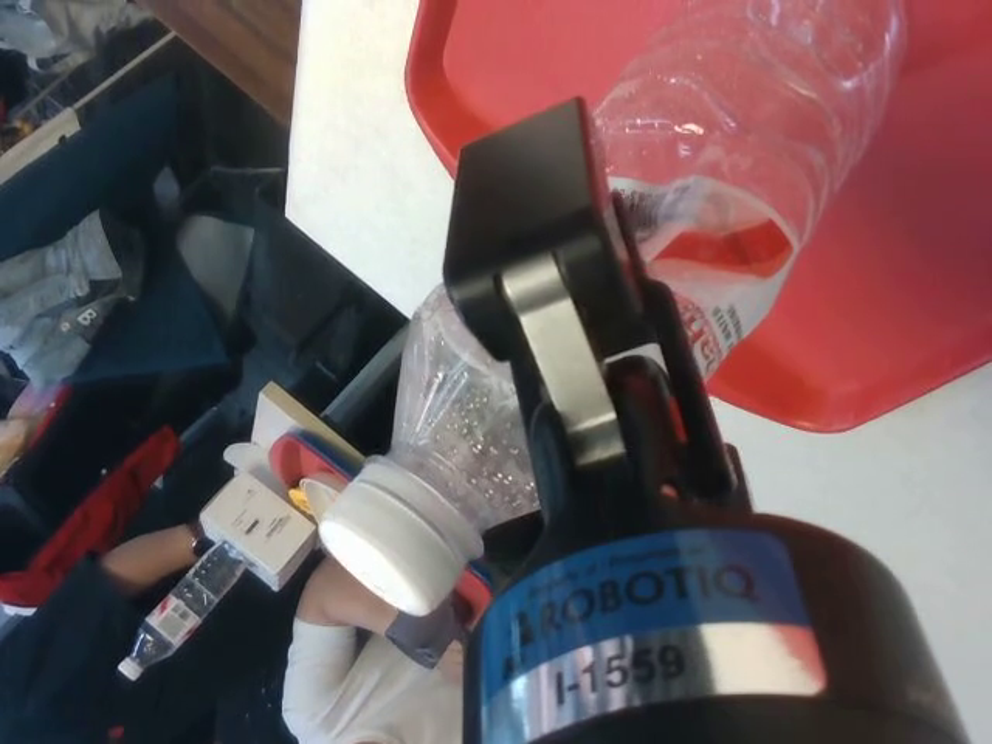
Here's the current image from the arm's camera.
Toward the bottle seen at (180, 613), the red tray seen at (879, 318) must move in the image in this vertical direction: down.
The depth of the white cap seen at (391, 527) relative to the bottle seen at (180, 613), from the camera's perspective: closer.
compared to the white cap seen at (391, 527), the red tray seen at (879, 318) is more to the right in this shot.
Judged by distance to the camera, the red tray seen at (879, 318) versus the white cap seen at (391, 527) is farther.
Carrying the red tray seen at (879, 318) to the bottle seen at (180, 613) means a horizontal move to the left in the frame.
